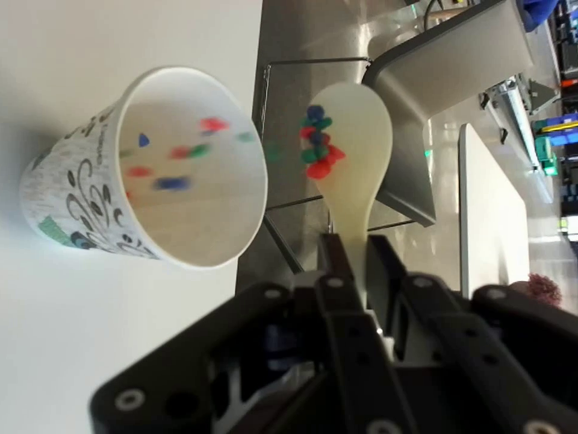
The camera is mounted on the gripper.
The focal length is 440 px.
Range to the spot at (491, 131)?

412.9 centimeters

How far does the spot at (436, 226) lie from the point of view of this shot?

275.2 centimeters

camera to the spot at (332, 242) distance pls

16.1 centimeters

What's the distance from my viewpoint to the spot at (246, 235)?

21.6 centimeters

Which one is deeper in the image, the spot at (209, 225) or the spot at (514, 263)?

the spot at (514, 263)

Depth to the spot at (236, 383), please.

10.6 centimeters

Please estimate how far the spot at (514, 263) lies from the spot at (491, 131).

324.2 centimeters

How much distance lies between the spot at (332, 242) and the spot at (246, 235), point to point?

6.6 centimeters

